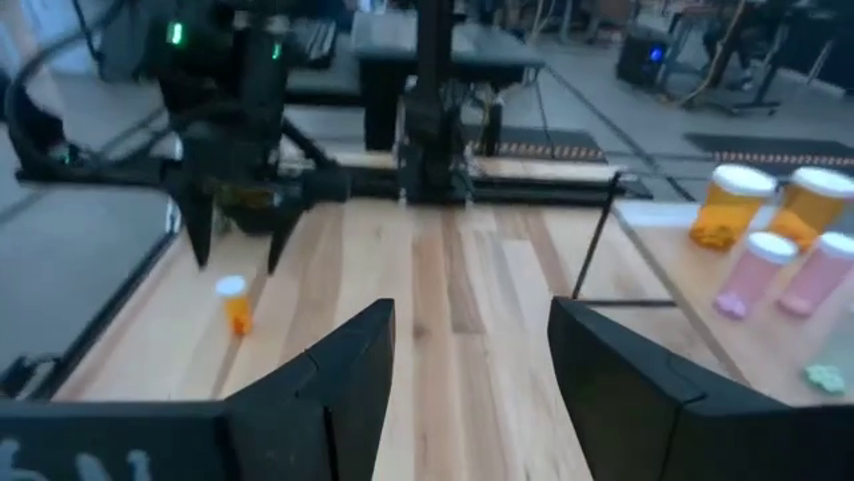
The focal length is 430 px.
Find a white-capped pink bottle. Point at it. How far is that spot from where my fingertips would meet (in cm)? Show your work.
Where the fingertips would meet: at (475, 316), depth: about 10.9 cm
White-capped pink bottle: at (769, 253), depth: about 28.2 cm
Forward = object depth - fingertip depth = 28.2 - 10.9 = 17.3 cm
Right of the fingertips: about 21.0 cm
Down from the fingertips: about -1.2 cm
Distance = sqrt(forward^2 + right^2 + down^2) = sqrt(17.3^2 + 21.0^2 + (-1.2)^2) = 27.2 cm
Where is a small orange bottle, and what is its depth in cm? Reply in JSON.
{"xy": [232, 289], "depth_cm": 42.2}
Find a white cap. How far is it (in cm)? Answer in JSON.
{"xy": [739, 179], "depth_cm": 36.6}
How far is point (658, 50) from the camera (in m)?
4.378
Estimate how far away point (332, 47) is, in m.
1.187
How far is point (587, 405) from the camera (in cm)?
8.4
